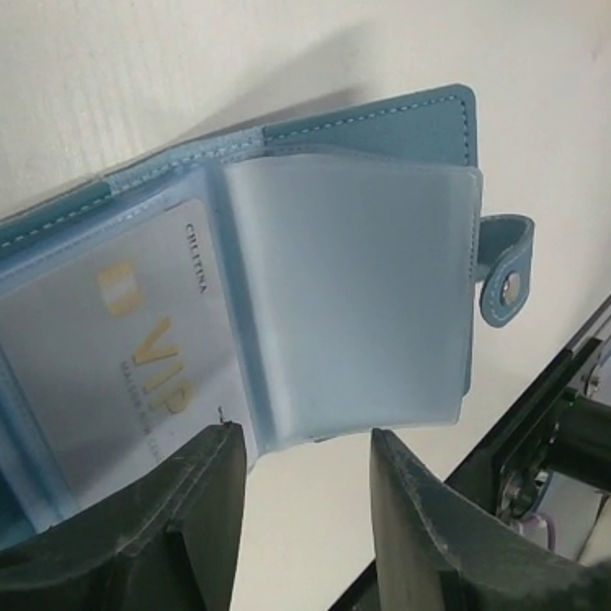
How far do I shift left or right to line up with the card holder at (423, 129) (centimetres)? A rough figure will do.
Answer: 3 cm to the right
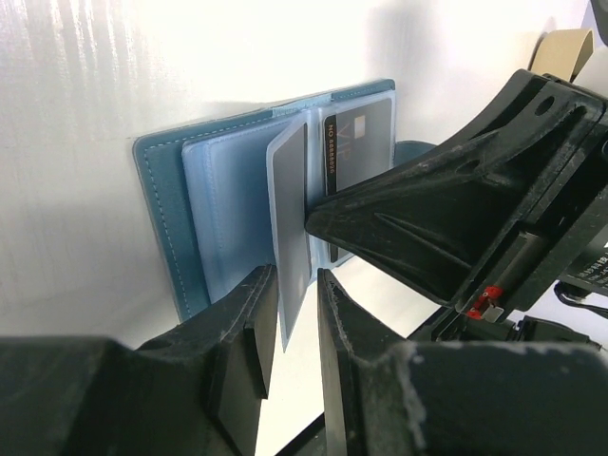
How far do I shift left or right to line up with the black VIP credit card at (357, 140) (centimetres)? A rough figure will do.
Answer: 3 cm to the right
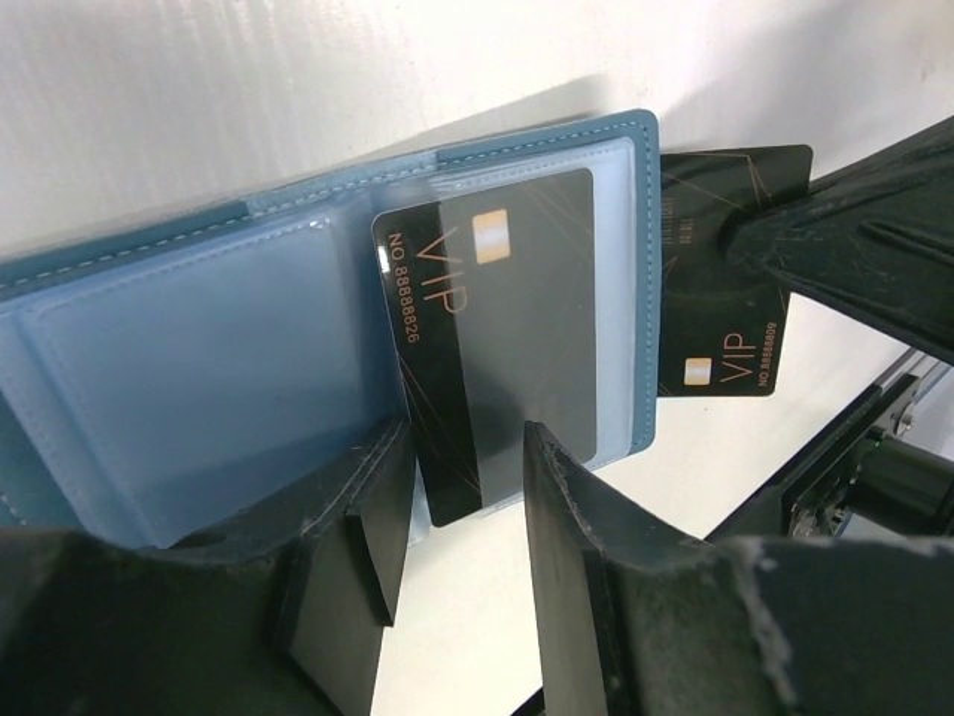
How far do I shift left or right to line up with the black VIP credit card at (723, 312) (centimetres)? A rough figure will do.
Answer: 8 cm to the right
